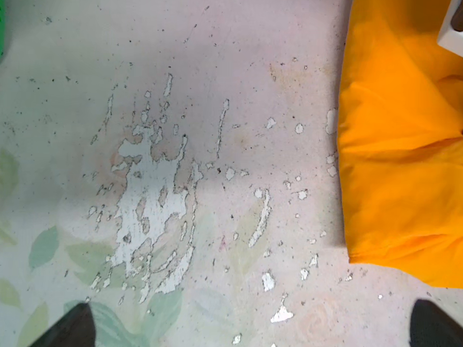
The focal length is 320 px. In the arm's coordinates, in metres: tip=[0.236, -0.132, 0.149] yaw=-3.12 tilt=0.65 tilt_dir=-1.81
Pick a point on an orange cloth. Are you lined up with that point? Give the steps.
Orange cloth: pixel (456, 214)
Where the gripper would land if it went straight down: (209, 238)
Error right in the picture ≈ 0.172 m
Error up in the picture ≈ 0.014 m
Picture right, in the arm's axes = (cos(yaw), sin(yaw)) = (cos(-3.12), sin(-3.12)) = (-1.000, -0.022)
Picture up, in the arm's axes = (-sin(yaw), cos(yaw)) = (0.022, -1.000)
Move = error right · picture right + error up · picture up = 0.172 · (-1.000, -0.022) + 0.014 · (0.022, -1.000) = (-0.172, -0.018) m
Goal = tip + move = (0.236, -0.132) + (-0.172, -0.018) = (0.064, -0.150) m
Length of the move = √((-0.172)² + (-0.018)²) = 0.173 m
Lined up (within 0.02 m)? 0.173 ≥ 0.02, so no
